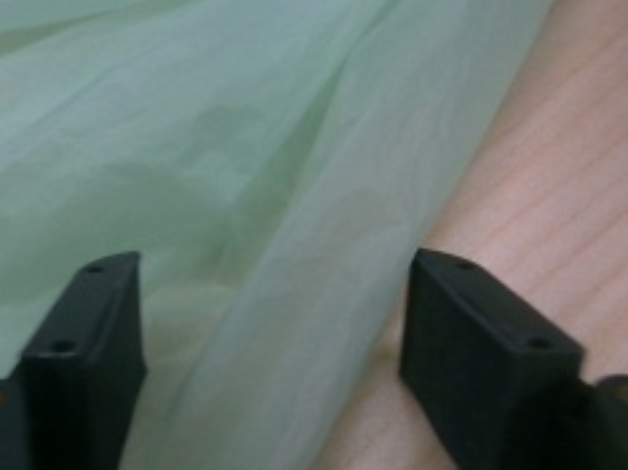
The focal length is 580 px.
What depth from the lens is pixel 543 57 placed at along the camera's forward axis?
6.51 inches

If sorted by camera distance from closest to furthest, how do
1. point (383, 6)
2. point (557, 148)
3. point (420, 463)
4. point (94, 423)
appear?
point (94, 423)
point (420, 463)
point (383, 6)
point (557, 148)

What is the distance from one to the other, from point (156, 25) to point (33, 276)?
67 millimetres

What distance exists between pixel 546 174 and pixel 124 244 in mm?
97

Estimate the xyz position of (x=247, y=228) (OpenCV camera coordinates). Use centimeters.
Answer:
(-1.3, -0.1, 11.1)

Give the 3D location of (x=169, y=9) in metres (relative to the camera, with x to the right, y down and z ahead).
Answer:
(-0.035, -0.055, 0.139)

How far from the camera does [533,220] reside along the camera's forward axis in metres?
0.134

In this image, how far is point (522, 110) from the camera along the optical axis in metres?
0.154

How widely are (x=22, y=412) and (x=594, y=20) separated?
0.178 metres

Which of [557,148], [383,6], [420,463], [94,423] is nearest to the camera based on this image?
[94,423]

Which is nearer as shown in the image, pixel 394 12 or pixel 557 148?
pixel 394 12

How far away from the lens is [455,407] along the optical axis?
0.082 metres

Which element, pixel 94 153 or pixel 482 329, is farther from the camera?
pixel 94 153

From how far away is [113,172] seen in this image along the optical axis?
0.105 metres

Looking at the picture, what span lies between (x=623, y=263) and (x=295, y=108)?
0.075 meters

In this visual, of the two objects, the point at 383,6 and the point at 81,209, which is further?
the point at 383,6

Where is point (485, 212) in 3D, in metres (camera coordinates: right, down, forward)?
(0.037, -0.005, 0.135)

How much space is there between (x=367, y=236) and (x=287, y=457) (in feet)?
0.129

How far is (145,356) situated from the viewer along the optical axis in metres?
0.092

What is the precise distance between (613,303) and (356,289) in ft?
0.195

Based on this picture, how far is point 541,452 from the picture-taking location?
73 millimetres

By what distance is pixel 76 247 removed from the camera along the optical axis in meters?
0.104

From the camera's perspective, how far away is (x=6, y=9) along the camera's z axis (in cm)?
13.7
